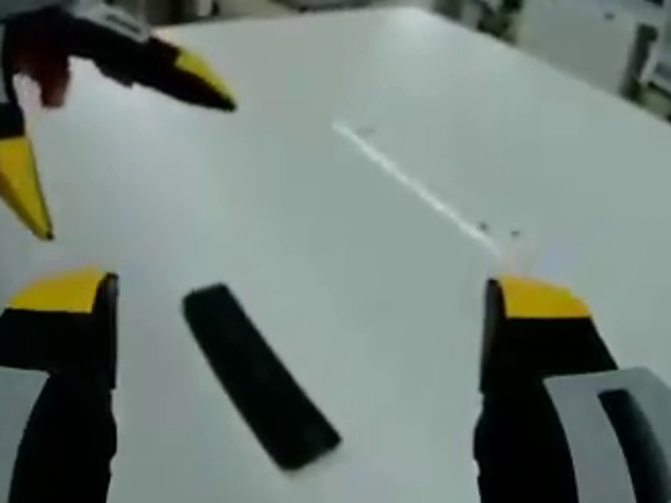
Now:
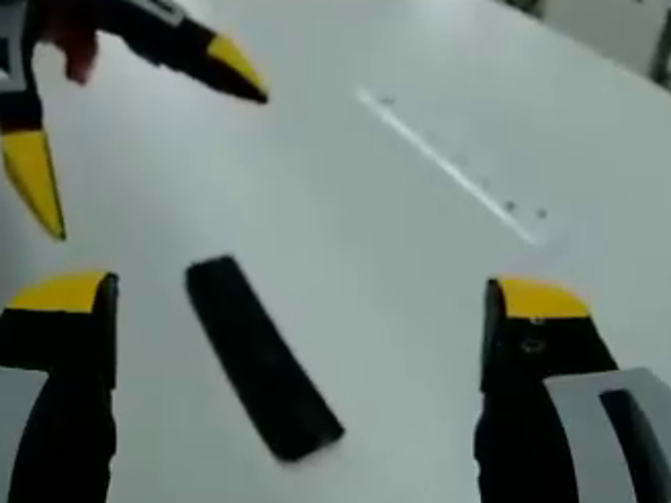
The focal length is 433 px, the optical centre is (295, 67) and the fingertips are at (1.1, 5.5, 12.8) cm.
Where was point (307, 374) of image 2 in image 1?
[303, 389]
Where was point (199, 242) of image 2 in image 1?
[192, 269]
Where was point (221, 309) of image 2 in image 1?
[219, 335]
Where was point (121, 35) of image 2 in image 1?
[92, 59]
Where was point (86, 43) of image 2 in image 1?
[60, 70]
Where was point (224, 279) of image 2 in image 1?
[219, 306]
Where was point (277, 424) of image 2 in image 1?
[275, 436]
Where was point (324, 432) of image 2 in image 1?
[321, 441]
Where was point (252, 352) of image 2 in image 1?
[249, 372]
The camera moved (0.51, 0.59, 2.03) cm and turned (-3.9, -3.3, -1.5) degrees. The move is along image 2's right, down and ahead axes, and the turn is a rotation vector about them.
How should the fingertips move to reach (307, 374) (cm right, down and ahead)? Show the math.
In image 1: (303, 389)
Lens distortion: too large to triangulate
Depth ≈ 20.8 cm
Right of the camera ≈ 0.7 cm
Down from the camera ≈ 18.0 cm
From the fingertips = (right, down, depth) - fingertips = (0.7, 18.0, 20.8) - (1.1, 5.5, 12.8) = (-0.4, 12.5, 8.0) cm
If I closed now, would that point be between the fingertips? no
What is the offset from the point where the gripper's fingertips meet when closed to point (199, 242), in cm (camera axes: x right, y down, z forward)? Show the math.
In image 1: (192, 269)
Lens distortion: too large to triangulate
Depth ≈ 30.2 cm
Right of the camera ≈ -7.3 cm
Down from the camera ≈ 13.2 cm
From the fingertips = (right, down, depth) - fingertips = (-7.3, 13.2, 30.2) - (1.1, 5.5, 12.8) = (-8.4, 7.7, 17.4) cm
If I closed now, would that point be between the fingertips? no
